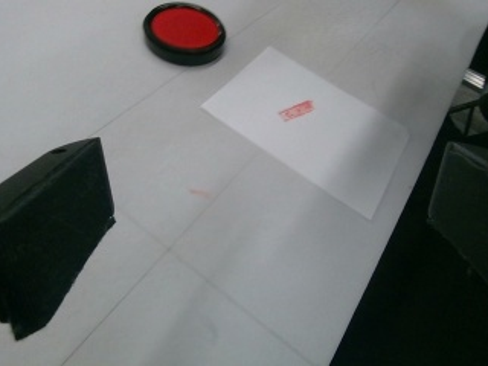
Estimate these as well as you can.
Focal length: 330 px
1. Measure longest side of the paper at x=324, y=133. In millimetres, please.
148 millimetres
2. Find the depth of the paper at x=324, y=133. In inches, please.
10.3 inches
